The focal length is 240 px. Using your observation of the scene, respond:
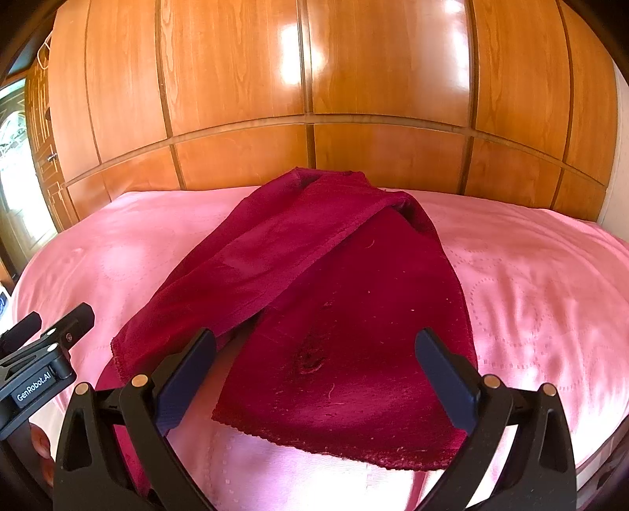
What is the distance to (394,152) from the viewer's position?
19.32 inches

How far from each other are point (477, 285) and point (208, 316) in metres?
0.274

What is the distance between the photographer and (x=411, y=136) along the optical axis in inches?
18.10

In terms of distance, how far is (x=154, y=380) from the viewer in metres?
0.065

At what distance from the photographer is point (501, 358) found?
0.155m

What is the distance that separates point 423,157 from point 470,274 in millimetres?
363

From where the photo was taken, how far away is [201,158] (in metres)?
0.531

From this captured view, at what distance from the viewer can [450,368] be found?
74 millimetres

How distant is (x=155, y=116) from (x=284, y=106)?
0.356 m

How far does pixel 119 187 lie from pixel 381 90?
0.816 m

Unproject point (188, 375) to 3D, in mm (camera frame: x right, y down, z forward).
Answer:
(-50, 45, 80)

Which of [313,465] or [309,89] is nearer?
[313,465]

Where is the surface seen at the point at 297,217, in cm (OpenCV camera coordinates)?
(-1.7, -5.0, 25.7)

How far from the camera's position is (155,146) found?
502 mm

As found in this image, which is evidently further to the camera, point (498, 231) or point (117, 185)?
point (117, 185)

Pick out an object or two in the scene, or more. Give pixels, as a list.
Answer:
- bed (550, 275)

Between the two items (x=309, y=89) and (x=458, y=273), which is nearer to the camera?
(x=458, y=273)

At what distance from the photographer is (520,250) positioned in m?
0.279
